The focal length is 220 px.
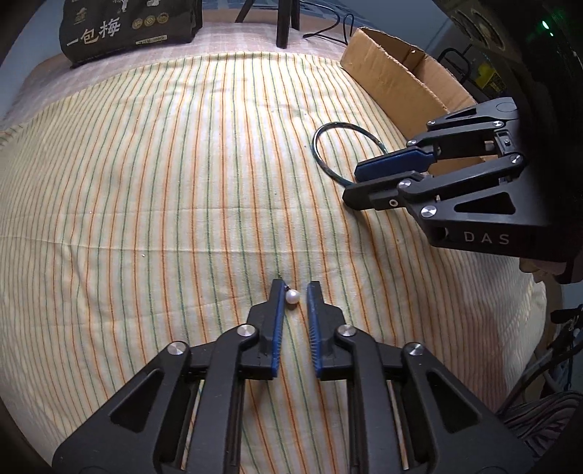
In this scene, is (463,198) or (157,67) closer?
(463,198)

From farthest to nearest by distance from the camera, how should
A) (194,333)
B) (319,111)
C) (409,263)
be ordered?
(319,111) > (409,263) > (194,333)

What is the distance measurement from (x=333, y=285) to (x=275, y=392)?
7.0 cm

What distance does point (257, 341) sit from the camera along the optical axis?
0.075 meters

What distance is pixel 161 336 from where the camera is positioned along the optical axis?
0.093m

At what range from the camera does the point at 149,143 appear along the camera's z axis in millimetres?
129

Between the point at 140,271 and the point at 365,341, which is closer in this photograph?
the point at 365,341

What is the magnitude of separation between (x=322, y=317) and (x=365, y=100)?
22.1 cm

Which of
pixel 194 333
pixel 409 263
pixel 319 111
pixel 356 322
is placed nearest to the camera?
pixel 194 333

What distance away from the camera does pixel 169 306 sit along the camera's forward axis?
0.328 feet

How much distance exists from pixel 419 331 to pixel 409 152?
12.0 cm

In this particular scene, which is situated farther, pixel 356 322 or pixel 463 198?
pixel 356 322

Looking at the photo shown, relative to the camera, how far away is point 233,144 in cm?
14.3

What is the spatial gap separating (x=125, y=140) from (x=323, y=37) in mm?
344

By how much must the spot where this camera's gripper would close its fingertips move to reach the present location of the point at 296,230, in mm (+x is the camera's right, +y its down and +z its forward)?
(3, -34, 1)

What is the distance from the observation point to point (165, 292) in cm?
10.2

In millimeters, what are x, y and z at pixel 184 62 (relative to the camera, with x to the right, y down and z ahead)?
(-113, -175, 166)

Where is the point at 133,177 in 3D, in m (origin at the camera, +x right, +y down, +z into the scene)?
(-0.104, -0.035, 0.118)

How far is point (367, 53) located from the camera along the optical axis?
0.175 meters

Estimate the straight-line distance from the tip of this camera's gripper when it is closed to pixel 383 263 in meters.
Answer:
0.063

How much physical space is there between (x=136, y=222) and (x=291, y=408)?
0.451 feet

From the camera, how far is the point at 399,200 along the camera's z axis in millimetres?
109

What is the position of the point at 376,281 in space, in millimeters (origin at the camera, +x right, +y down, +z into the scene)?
(54, 32, 133)

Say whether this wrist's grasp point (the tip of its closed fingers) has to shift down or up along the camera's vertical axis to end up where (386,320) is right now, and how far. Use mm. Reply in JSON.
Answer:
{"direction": "down", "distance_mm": 22}

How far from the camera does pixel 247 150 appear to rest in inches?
5.65

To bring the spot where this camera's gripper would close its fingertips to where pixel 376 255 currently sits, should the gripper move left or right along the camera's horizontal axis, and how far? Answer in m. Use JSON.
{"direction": "right", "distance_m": 0.056}

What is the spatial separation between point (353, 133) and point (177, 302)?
181mm
